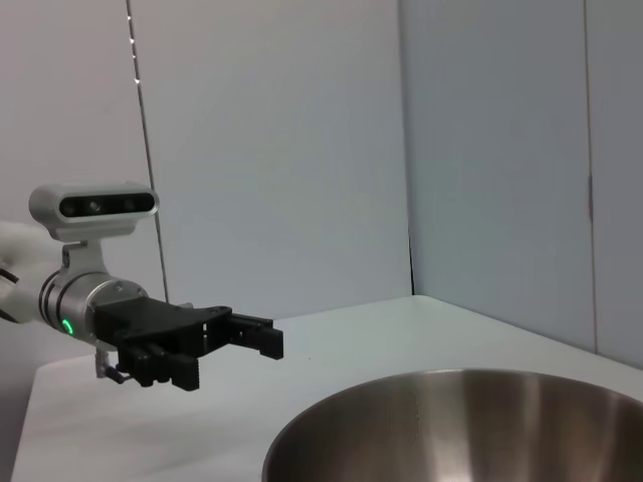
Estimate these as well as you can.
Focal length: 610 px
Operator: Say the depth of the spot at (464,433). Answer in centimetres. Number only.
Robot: 39.9
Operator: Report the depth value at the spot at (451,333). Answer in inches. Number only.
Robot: 32.0
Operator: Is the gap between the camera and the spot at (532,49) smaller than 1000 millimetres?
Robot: Yes.
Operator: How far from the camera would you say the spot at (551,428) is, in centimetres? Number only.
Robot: 37.8
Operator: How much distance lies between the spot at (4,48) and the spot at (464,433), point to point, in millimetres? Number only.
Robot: 720
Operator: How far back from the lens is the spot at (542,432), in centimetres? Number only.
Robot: 38.1
